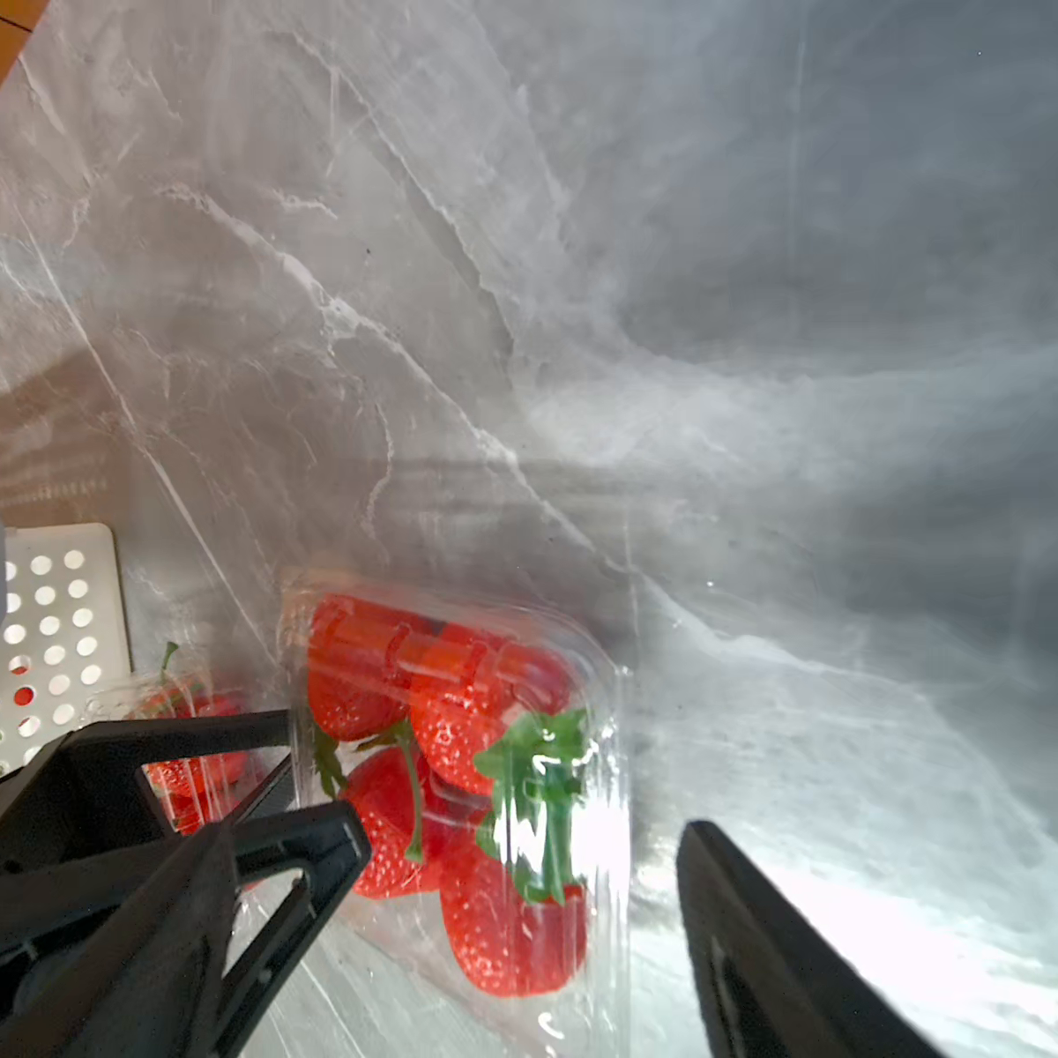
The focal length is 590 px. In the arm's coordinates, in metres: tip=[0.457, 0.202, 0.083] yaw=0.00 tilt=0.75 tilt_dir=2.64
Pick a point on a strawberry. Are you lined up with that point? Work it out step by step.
Strawberry: at (517, 942)
Going straight down, the gripper lands at: (592, 743)
Gap right in the picture ~ -0.014 m
Gap up in the picture ~ -0.050 m
Picture right, in the arm's axes = (cos(yaw), sin(yaw)) = (cos(0.00), sin(0.00)) = (1.000, 0.000)
Picture up, in the arm's axes = (-sin(yaw), cos(yaw)) = (0.000, 1.000)
Move = gap right * picture right + gap up * picture up = -0.014 * (1.000, 0.000) + (-0.050) * (0.000, 1.000) = (-0.014, -0.050) m
New position = tip + move = (0.457, 0.202) + (-0.014, -0.050) = (0.443, 0.152) m
Distance to move = sqrt((-0.014)**2 + (-0.050)**2) = 0.052 m
Lined up (within 0.02 m)? 0.052 >= 0.02, so no
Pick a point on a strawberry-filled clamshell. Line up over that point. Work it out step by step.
Strawberry-filled clamshell: at (453, 699)
Going straight down, the gripper lands at: (592, 743)
Gap right in the picture ~ -0.031 m
Gap up in the picture ~ 0.004 m
Picture right, in the arm's axes = (cos(yaw), sin(yaw)) = (cos(0.00), sin(0.00)) = (1.000, 0.000)
Picture up, in the arm's axes = (-sin(yaw), cos(yaw)) = (0.000, 1.000)
Move = gap right * picture right + gap up * picture up = -0.031 * (1.000, 0.000) + 0.004 * (0.000, 1.000) = (-0.031, 0.004) m
New position = tip + move = (0.457, 0.202) + (-0.031, 0.004) = (0.426, 0.206) m
Distance to move = sqrt((-0.031)**2 + 0.004**2) = 0.031 m
Lined up before moving (within 0.02 m)? 0.031 >= 0.02, so no
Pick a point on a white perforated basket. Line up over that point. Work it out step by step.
White perforated basket: at (25, 685)
Going straight down, the gripper lands at: (592, 743)
Gap right in the picture ~ -0.297 m
Gap up in the picture ~ -0.058 m (measured parallel to the ground, though from here the point appears above the landing spot)
Picture right, in the arm's axes = (cos(yaw), sin(yaw)) = (cos(0.00), sin(0.00)) = (1.000, 0.000)
Picture up, in the arm's axes = (-sin(yaw), cos(yaw)) = (0.000, 1.000)
Move = gap right * picture right + gap up * picture up = -0.297 * (1.000, 0.000) + (-0.058) * (0.000, 1.000) = (-0.297, -0.058) m
New position = tip + move = (0.457, 0.202) + (-0.297, -0.058) = (0.160, 0.144) m
Distance to move = sqrt((-0.297)**2 + (-0.058)**2) = 0.303 m
Lined up before moving (within 0.02 m)? 0.303 >= 0.02, so no
